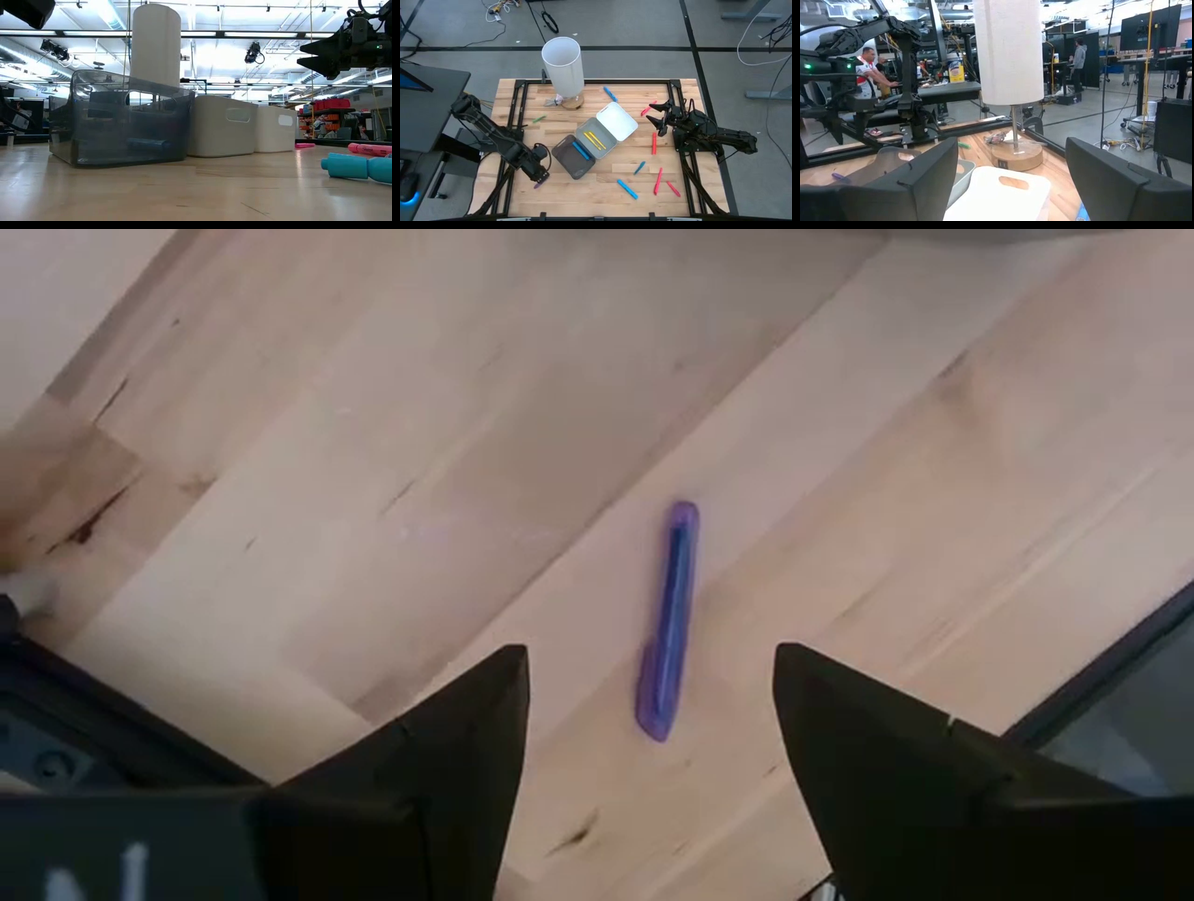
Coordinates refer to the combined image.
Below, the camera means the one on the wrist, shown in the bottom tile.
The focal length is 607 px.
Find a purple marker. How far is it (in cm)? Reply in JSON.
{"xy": [667, 620], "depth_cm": 21.6}
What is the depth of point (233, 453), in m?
0.179
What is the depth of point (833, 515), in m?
0.216
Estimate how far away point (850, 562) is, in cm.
22.4
